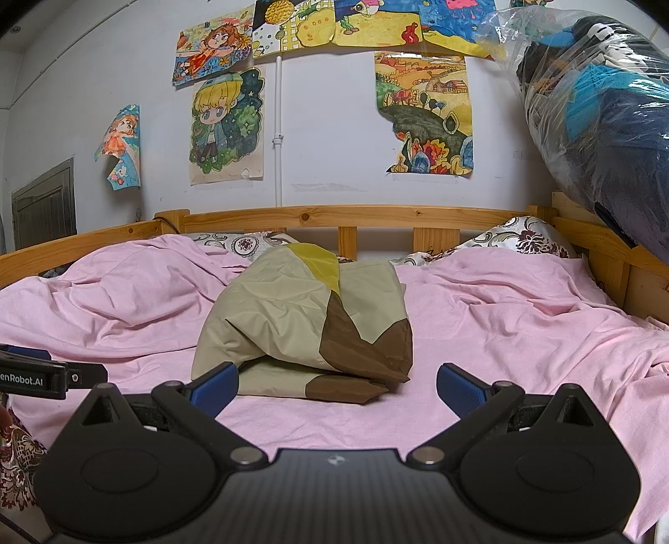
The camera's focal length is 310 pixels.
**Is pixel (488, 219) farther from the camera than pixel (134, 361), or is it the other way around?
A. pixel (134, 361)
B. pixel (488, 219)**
B. pixel (488, 219)

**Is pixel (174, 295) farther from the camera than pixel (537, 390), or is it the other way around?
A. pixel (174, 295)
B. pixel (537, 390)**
A. pixel (174, 295)

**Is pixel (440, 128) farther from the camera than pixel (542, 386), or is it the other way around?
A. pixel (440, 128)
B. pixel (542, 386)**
A. pixel (440, 128)

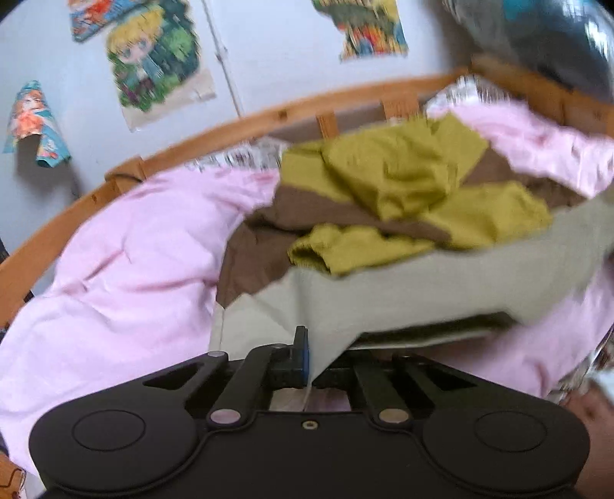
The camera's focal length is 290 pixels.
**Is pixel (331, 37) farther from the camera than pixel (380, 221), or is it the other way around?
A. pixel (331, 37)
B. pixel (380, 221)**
A. pixel (331, 37)

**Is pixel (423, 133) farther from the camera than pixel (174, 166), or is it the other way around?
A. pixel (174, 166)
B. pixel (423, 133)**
A. pixel (174, 166)

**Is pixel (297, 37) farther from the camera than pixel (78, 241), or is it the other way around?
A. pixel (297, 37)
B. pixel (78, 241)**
A. pixel (297, 37)

